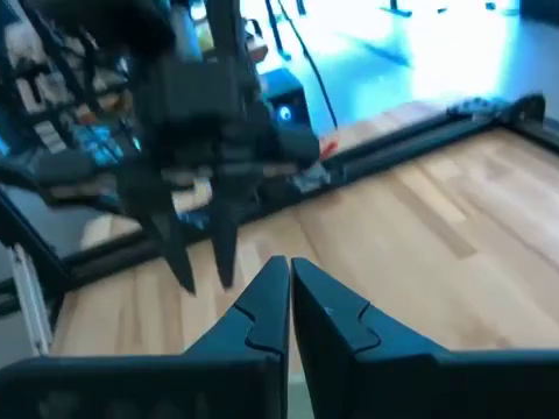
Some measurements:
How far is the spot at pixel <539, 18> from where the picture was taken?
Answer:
roughly 3043 mm
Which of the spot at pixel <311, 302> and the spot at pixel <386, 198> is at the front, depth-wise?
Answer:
the spot at pixel <311, 302>
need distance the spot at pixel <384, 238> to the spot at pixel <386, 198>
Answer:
roughly 80 mm
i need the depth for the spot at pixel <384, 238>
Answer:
roughly 495 mm
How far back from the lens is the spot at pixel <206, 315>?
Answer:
roughly 469 mm
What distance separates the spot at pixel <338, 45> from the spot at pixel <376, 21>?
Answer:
roughly 620 mm
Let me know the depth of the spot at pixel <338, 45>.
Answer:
roughly 3736 mm
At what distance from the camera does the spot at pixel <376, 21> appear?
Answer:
roughly 3986 mm
